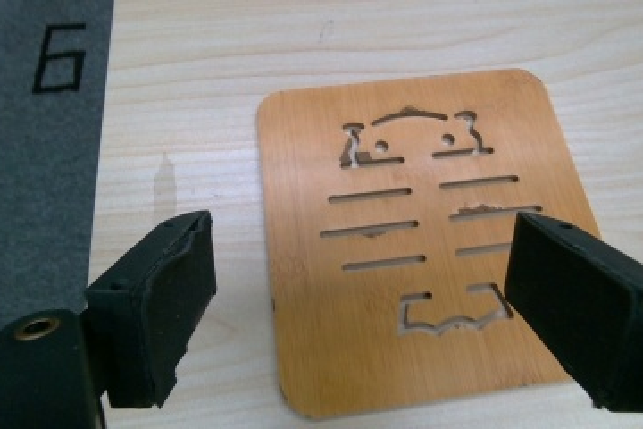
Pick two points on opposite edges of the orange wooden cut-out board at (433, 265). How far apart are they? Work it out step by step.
Real span: about 14.3 cm
Edge pixels: (416, 80), (446, 397)
Apparent span = sqrt((446 - 416)^2 + (397 - 80)^2) = 318 px
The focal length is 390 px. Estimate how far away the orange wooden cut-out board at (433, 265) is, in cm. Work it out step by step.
Distance = focal length * real span / apparent span = 390 * 14.3 / 318 = 17.5 cm
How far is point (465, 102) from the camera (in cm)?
19.0
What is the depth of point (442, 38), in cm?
20.3
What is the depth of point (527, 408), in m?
0.146
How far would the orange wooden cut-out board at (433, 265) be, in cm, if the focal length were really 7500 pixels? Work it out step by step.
Distance = focal length * real span / apparent span = 7500 * 14.3 / 318 = 337.3 cm
